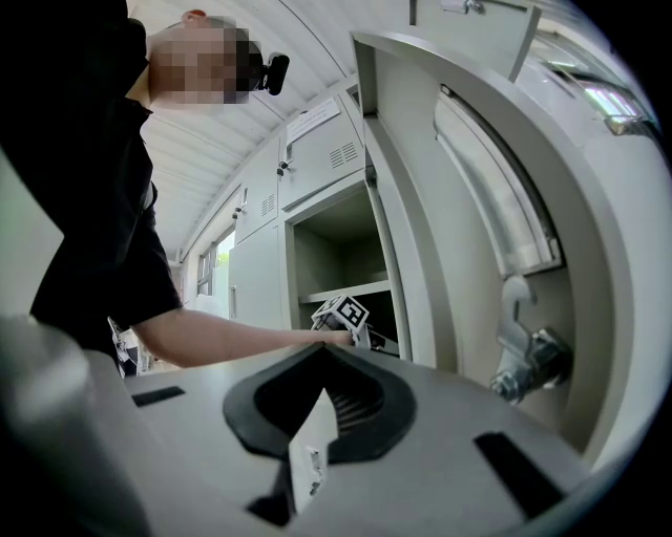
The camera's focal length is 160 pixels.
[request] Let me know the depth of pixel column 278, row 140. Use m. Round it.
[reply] Roughly 0.57 m
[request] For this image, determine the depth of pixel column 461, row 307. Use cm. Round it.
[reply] Roughly 9 cm
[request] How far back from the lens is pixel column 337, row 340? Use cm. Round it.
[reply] Roughly 26 cm
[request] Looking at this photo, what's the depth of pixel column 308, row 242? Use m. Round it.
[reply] Roughly 0.52 m
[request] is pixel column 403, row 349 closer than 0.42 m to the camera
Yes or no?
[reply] Yes
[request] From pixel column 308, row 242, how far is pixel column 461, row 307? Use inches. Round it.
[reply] Roughly 19 in
